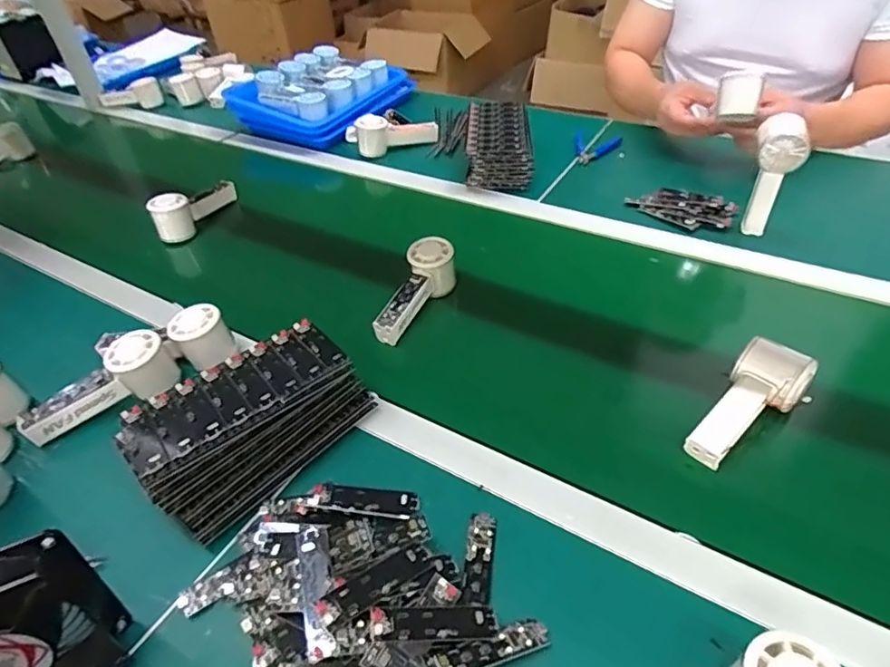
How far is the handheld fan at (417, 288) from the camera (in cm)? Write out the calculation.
Edge pixels: (445, 238), (394, 346)
Actual size ≈ 14.7 cm
Apparent size = sqrt((445 - 394)^2 + (346 - 238)^2) = 119 px
Focal length ≈ 550 px
Depth = focal length * actual size / apparent size = 550 * 14.7 / 119 = 67.9 cm
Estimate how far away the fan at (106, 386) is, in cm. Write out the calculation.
Edge pixels: (22, 436), (165, 328)
Actual size ≈ 18.5 cm
Apparent size = sqrt((165 - 22)^2 + (436 - 328)^2) = 179 px
Depth = focal length * actual size / apparent size = 550 * 18.5 / 179 = 56.8 cm
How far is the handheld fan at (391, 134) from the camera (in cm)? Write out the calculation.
Edge pixels: (345, 131), (437, 142)
Actual size ≈ 17.3 cm
Apparent size = sqrt((437 - 345)^2 + (142 - 131)^2) = 93 px
Depth = focal length * actual size / apparent size = 550 * 17.3 / 93 = 102.3 cm
